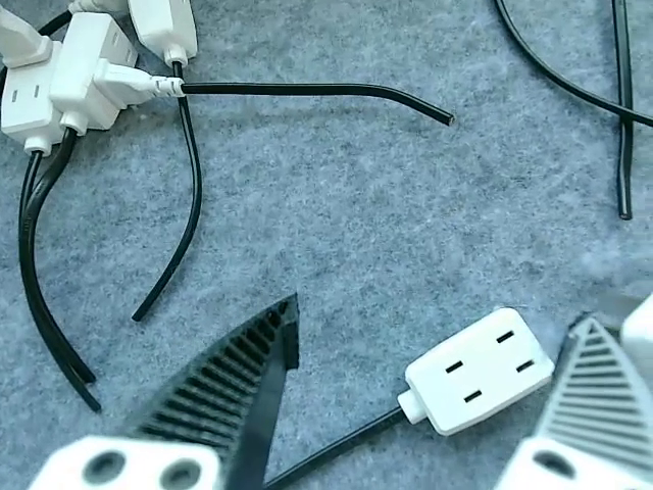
### I need the length of the white outlet socket block. Roughly is fine. Say it as you would aloud.
six centimetres

